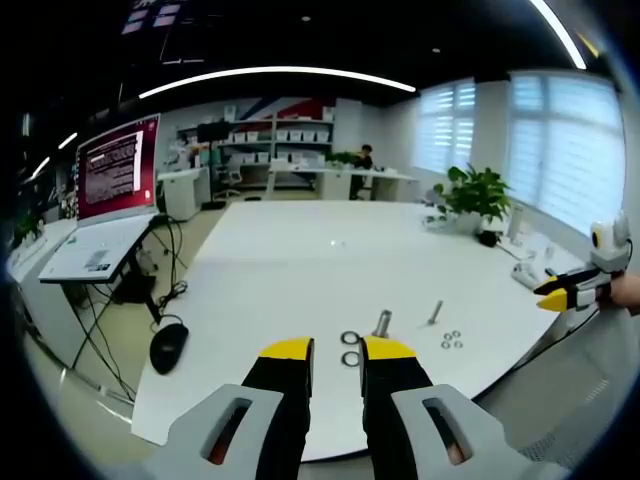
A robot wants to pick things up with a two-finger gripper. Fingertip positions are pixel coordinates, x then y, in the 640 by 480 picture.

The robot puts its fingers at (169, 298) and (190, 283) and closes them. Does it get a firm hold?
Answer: No

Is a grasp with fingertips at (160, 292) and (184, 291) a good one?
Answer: No

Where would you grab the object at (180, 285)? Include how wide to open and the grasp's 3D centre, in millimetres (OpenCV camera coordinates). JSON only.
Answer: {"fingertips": [[168, 290], [192, 290]], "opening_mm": 75, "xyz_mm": [-375, 113, 406]}

